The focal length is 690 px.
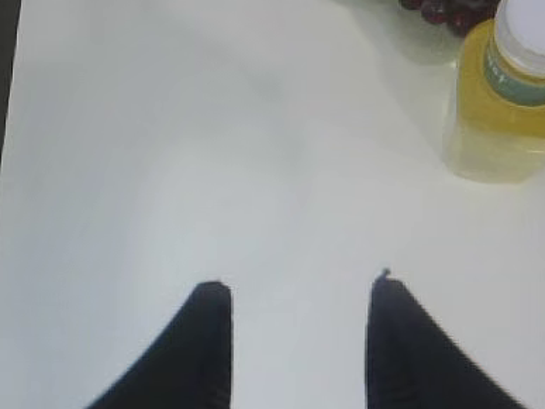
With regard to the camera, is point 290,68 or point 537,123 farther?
point 290,68

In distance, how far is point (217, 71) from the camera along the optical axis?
0.496m

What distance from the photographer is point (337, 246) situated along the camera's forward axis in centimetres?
46.1

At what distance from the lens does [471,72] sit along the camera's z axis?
0.325m

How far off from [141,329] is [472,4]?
1.002 ft

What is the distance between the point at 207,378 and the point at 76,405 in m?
0.416

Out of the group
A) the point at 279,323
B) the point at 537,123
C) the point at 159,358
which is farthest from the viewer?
the point at 279,323

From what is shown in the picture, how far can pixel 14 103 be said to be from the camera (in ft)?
1.714

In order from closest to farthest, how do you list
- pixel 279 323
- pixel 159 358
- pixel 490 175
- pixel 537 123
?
pixel 159 358
pixel 537 123
pixel 490 175
pixel 279 323

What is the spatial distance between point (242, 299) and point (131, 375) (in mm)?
381

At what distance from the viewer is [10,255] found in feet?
1.656

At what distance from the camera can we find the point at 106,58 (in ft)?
1.686

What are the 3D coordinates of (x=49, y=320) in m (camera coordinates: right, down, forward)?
(-0.153, 0.079, 0.492)

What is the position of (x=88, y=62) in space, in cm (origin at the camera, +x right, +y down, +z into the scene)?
(-13.8, -10.6, 51.6)

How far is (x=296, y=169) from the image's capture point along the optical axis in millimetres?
474

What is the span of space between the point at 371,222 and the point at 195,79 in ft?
0.535

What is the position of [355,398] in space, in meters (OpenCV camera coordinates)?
(0.052, 0.120, 0.446)

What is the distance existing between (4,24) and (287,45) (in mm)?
753

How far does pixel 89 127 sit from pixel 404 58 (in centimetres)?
23.3

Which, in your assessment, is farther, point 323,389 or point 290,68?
point 290,68

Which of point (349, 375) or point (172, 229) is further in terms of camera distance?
point (172, 229)

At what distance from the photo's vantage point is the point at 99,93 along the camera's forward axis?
20.10 inches

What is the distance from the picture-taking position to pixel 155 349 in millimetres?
96
